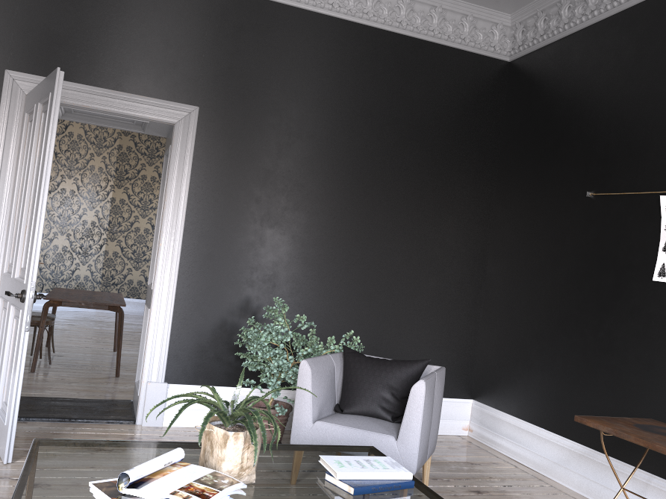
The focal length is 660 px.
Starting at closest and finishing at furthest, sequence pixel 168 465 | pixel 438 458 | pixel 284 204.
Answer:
1. pixel 168 465
2. pixel 438 458
3. pixel 284 204

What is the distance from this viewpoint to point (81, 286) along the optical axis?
13.3 metres

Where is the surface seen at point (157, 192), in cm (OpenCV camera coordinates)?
(-369, -119, 1397)

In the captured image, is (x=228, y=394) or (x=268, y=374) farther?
(x=228, y=394)

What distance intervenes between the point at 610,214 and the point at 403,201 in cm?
180

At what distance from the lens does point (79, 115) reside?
18.2 ft

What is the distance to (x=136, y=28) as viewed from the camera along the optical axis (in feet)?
16.9

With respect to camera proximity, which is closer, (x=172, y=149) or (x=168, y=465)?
(x=168, y=465)

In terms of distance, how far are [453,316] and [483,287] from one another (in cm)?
41

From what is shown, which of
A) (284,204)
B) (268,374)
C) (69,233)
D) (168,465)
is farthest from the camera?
(69,233)

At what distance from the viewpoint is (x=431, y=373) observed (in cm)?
403

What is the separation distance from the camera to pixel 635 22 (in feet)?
15.5

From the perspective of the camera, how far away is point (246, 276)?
5.43m

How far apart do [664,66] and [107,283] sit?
460 inches

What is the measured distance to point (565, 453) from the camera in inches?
190

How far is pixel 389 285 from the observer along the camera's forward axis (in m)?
5.85

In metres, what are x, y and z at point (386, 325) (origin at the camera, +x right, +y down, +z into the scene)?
(0.47, 0.67, 5.84)

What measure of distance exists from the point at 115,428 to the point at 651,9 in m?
4.91

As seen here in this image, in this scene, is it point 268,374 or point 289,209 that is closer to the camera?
point 268,374

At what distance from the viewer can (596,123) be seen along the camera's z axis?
4.97 meters

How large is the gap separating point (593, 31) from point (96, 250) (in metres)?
10.9

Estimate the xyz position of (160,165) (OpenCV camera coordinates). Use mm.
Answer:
(-3632, -1774, 13990)

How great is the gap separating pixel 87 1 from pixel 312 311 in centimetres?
299
